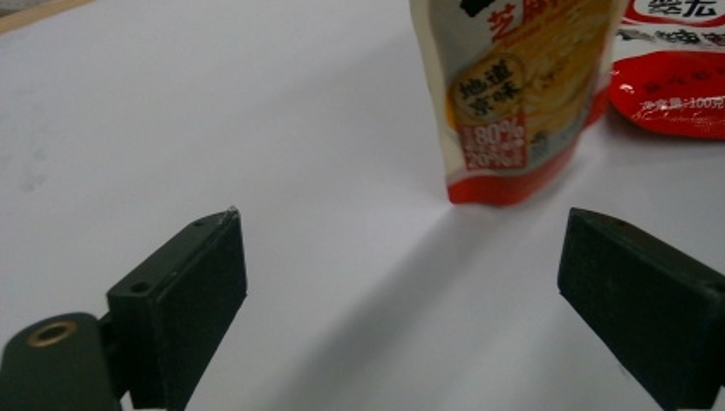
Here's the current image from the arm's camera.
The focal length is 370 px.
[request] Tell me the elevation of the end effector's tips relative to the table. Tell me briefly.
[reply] The drop is 51 millimetres.
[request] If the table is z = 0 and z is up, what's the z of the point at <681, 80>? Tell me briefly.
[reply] Its height is 19 millimetres.
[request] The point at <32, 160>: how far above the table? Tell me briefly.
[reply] Its height is 0 millimetres.
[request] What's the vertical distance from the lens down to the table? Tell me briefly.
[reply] The camera is at 147 millimetres.
